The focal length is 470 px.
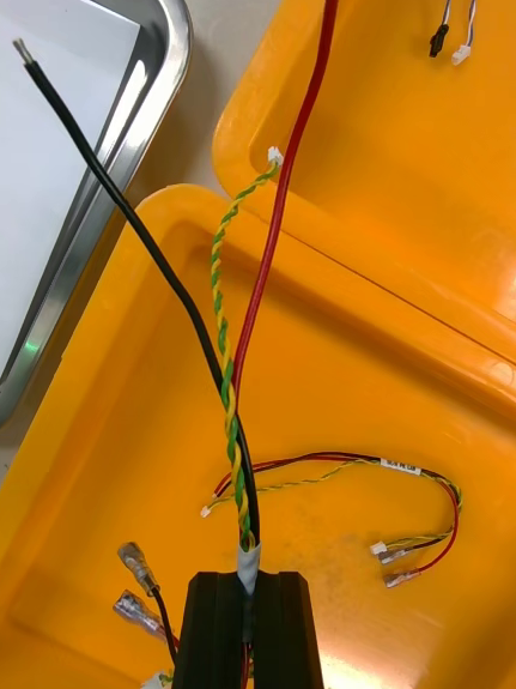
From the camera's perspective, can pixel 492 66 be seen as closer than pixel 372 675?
Yes

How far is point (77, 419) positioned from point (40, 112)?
6.55 inches

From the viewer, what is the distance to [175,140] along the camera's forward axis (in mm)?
257

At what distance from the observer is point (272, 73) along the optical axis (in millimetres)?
189

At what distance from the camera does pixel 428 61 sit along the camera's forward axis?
24.9 centimetres

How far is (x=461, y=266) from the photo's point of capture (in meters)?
0.263

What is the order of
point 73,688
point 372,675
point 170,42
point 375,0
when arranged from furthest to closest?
point 372,675 → point 73,688 → point 375,0 → point 170,42

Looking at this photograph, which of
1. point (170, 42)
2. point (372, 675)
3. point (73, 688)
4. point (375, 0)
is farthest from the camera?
point (372, 675)

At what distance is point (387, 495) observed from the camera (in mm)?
280

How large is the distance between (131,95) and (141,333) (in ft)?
0.412

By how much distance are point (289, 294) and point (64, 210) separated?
0.432ft

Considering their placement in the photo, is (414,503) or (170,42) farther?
(414,503)

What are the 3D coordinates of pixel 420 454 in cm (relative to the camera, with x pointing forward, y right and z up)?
(27.7, 9.6, -6.5)

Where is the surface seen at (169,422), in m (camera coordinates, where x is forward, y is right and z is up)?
(0.274, -0.052, -0.046)

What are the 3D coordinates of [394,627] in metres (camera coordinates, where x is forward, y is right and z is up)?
(0.292, 0.086, -0.178)

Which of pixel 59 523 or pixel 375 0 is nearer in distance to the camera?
pixel 375 0

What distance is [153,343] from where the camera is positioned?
26.8 centimetres

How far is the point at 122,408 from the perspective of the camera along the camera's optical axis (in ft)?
0.896

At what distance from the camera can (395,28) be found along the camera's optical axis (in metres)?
0.247

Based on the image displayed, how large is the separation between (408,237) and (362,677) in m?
0.276

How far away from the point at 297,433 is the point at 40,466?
5.43 inches

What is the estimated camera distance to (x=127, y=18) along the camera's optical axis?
24.3 cm

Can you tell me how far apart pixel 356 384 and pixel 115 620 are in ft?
0.699
